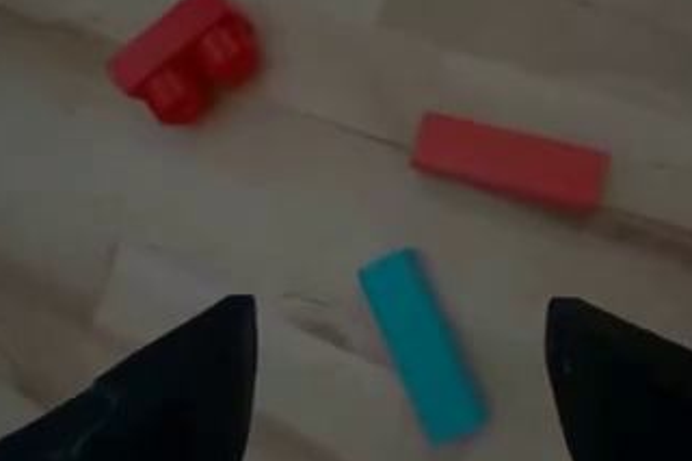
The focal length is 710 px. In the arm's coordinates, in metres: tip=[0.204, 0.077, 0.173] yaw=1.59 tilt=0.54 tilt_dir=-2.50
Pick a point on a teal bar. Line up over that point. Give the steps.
Teal bar: at (444, 392)
Where the gripper would land: (521, 278)
Error right in the picture ≈ -0.029 m
Error up in the picture ≈ -0.044 m
Picture right, in the arm's axes = (cos(yaw), sin(yaw)) = (cos(1.59), sin(1.59)) = (-0.019, 1.000)
Picture up, in the arm's axes = (-sin(yaw), cos(yaw)) = (-1.000, -0.019)
Move = error right × picture right + error up × picture up = -0.029 × (-0.019, 1.000) + (-0.044) × (-1.000, -0.019) = (0.045, -0.028) m
Target = tip + move = (0.204, 0.077) + (0.045, -0.028) = (0.249, 0.049) m
Length of the move = √(0.045² + (-0.028)²) = 0.053 m
Lined up before the move (within 0.02 m)? 0.053 ≥ 0.02, so no
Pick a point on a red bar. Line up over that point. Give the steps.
Red bar: at (511, 163)
Where the gripper would land: (521, 278)
Error right in the picture ≈ -0.002 m
Error up in the picture ≈ 0.046 m
Picture right, in the arm's axes = (cos(yaw), sin(yaw)) = (cos(1.59), sin(1.59)) = (-0.019, 1.000)
Picture up, in the arm's axes = (-sin(yaw), cos(yaw)) = (-1.000, -0.019)
Move = error right × picture right + error up × picture up = -0.002 × (-0.019, 1.000) + 0.046 × (-1.000, -0.019) = (-0.046, -0.003) m
Target = tip + move = (0.204, 0.077) + (-0.046, -0.003) = (0.158, 0.074) m
Length of the move = √((-0.046)² + (-0.003)²) = 0.046 m
Lined up before the move (within 0.02 m)? 0.046 ≥ 0.02, so no
